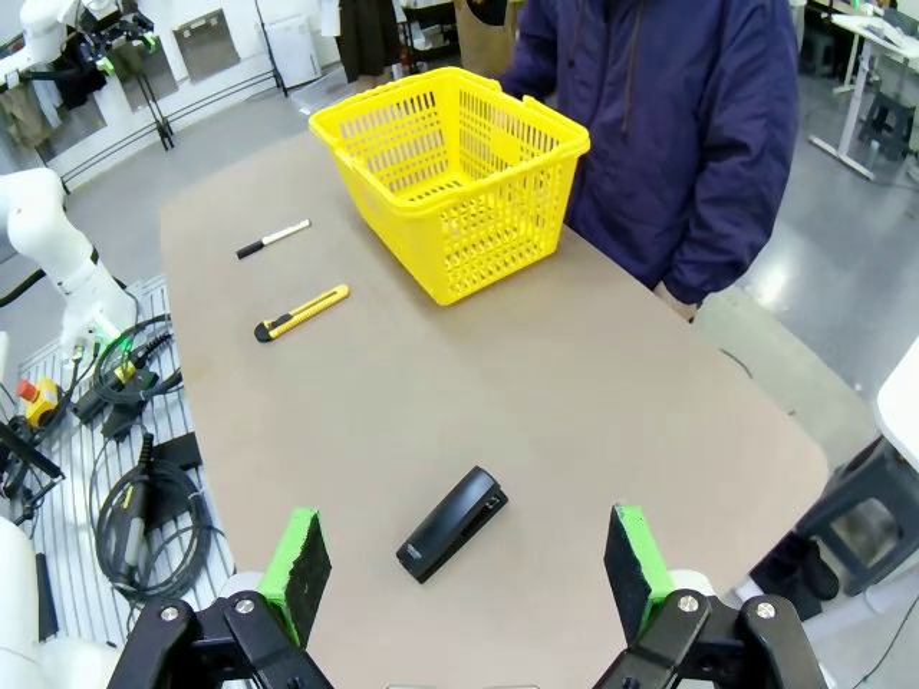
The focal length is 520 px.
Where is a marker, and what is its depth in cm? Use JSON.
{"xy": [263, 243], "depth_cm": 82.0}
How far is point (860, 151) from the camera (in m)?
2.42
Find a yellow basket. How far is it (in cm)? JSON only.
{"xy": [457, 171], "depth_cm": 85.5}
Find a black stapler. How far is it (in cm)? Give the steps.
Position in the image: (477, 498)
Opposite edges: (407, 568), (495, 480)
Size in pixels = sqrt((495 - 407)^2 + (568 - 480)^2) = 124 px
Real size: about 11.3 cm
Distance from the camera = focal length * real size / size in pixels = 520 * 11.3 / 124 = 47.4 cm
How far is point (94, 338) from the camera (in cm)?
87.2
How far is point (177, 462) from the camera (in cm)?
72.4
